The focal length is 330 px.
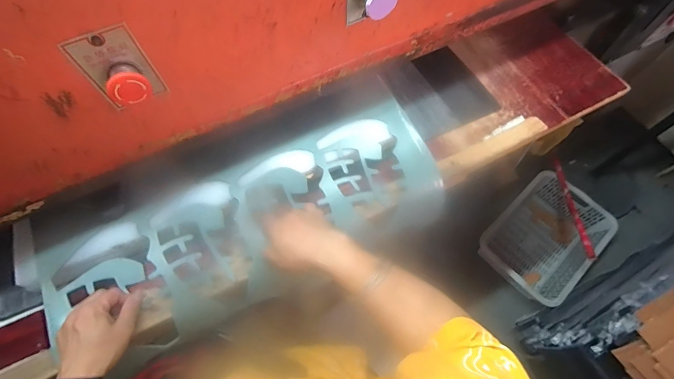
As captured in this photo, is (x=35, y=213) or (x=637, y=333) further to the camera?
(x=637, y=333)

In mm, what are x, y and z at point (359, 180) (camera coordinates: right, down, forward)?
(35, -14, 501)

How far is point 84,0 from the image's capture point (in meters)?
0.27

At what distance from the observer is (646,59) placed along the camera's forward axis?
136.4 centimetres

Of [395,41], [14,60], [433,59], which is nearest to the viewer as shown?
[14,60]

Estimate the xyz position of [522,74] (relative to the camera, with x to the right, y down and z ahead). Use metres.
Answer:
(0.357, -0.221, 0.635)

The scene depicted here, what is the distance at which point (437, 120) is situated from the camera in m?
0.59

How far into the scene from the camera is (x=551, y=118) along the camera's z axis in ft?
1.97

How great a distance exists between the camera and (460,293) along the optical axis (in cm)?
142.3

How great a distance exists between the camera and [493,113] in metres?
0.59

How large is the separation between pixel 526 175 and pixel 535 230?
24.7cm

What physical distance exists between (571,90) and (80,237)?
84.7 cm

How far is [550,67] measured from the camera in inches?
25.58

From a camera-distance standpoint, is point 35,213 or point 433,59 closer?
point 35,213

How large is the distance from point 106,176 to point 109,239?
90 millimetres

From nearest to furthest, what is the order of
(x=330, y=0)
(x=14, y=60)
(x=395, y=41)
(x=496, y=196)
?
(x=14, y=60) < (x=330, y=0) < (x=395, y=41) < (x=496, y=196)

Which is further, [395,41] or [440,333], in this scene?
[395,41]

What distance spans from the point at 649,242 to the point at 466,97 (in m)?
1.38

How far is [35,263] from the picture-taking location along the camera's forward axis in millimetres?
434

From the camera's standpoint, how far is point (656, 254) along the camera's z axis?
1.25m

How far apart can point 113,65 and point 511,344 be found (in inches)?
57.99

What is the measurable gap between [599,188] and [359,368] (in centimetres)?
170.1

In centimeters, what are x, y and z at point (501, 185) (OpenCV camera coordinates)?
(73.4, -2.0, 147.1)
